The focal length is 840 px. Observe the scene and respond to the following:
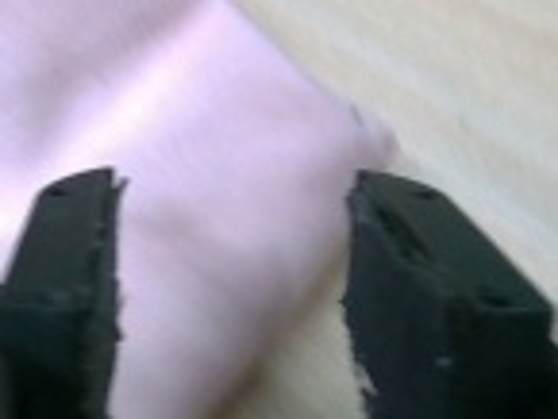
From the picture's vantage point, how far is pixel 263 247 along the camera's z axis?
0.119 m

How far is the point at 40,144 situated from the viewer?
118 mm

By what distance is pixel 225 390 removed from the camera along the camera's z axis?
0.429 feet

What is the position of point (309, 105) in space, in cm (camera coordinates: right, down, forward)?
(0.4, -1.5, 12.0)

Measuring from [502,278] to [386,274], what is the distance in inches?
0.45

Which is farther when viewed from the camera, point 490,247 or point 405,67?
point 405,67

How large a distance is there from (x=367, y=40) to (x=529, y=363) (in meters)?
0.100

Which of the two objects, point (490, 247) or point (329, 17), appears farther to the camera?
point (329, 17)

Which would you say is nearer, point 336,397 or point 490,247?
point 490,247

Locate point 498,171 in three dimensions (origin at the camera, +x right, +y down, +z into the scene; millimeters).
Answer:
(36, -7, 147)

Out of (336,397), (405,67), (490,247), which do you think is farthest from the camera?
(405,67)

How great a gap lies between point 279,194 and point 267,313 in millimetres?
21

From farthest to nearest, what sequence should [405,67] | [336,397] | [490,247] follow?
[405,67], [336,397], [490,247]

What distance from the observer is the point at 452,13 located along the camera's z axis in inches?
6.39

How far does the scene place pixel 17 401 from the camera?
67 mm

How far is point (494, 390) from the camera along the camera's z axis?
0.235ft

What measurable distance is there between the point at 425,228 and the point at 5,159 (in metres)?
0.067

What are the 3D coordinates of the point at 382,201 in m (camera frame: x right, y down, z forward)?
(0.010, -0.001, 0.088)

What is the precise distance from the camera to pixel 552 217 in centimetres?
14.3

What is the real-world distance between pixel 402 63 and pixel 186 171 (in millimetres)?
60

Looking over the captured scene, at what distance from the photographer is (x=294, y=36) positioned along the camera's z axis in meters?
0.163

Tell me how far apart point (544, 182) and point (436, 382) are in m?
0.081

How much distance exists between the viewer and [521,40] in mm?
159
